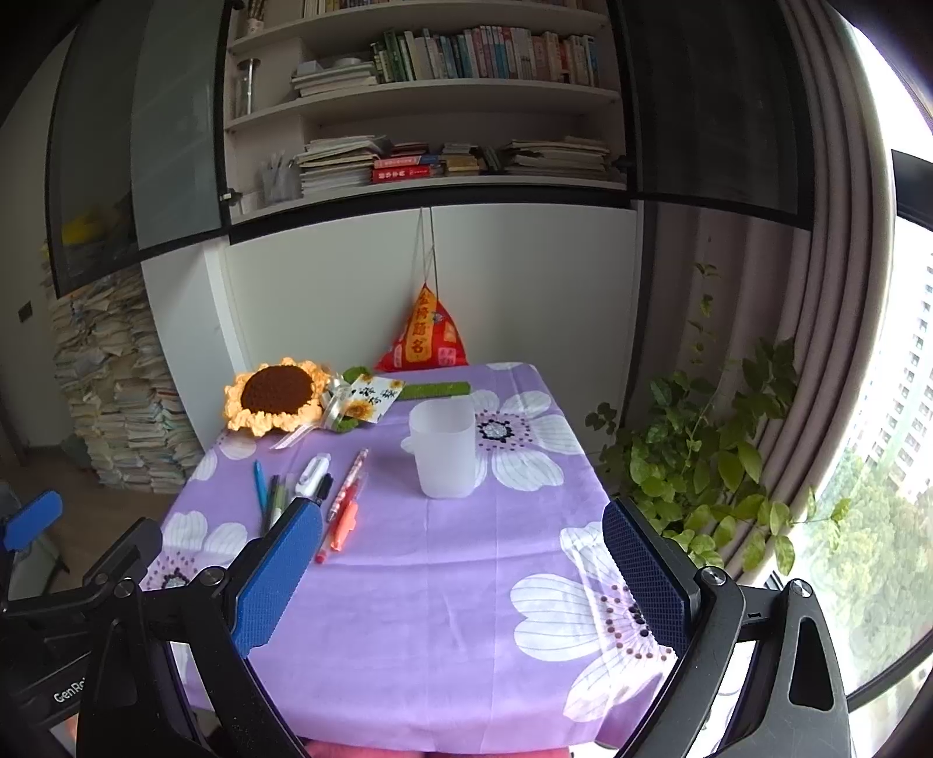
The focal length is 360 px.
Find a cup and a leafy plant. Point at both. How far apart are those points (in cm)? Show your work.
Cup: at (438, 417), depth ≈ 41.5 cm
Leafy plant: at (688, 469), depth ≈ 57.5 cm
Offset in the image plane ≈ 46.7 cm
Depth offset = 57.5 - 41.5 = 16.0 cm
Total distance = √(offset in the image plane² + depth offset²) = √(46.7² + 16.0²) = 49.4 cm
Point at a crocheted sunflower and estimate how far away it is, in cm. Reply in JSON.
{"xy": [280, 396], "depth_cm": 51.2}
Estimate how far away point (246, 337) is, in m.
0.808
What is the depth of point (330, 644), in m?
0.244
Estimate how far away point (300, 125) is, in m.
0.630
